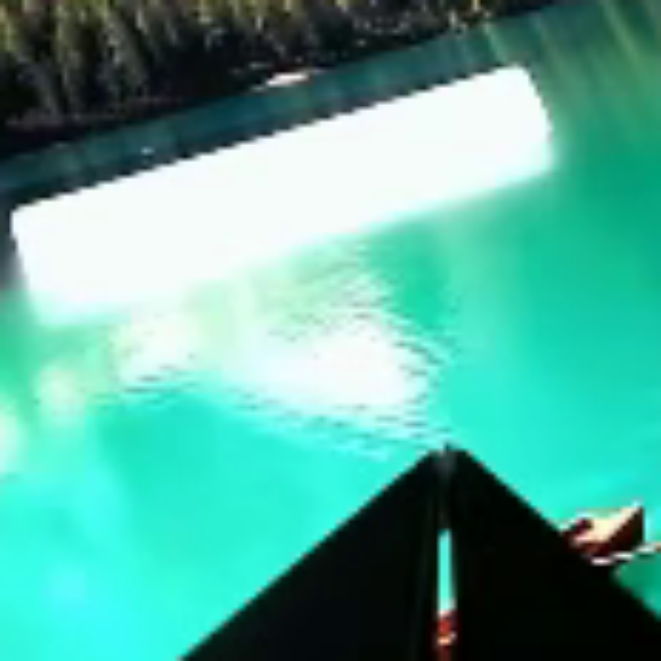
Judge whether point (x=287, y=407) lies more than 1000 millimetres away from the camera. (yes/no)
no
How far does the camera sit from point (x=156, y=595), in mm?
541 millimetres
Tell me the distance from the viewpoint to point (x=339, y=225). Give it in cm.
61.7 centimetres
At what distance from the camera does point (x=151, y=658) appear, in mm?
533 millimetres
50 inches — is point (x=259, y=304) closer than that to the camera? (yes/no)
yes
